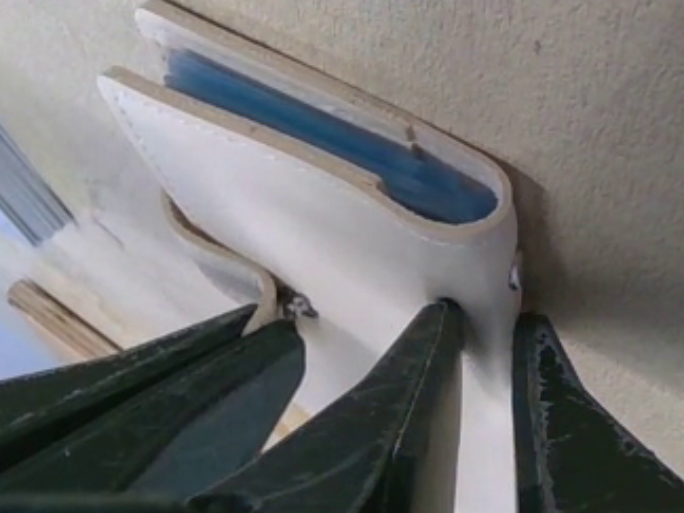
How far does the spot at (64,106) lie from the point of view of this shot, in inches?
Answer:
9.4 inches.
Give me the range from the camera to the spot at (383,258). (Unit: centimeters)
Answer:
It's about 14.2 centimeters away.
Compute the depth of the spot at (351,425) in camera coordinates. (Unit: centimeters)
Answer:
9.6 centimeters or so.
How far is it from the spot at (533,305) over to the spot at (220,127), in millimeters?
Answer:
About 57 millimeters.
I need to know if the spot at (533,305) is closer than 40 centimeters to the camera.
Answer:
Yes.
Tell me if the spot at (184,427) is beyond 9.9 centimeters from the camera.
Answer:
Yes.
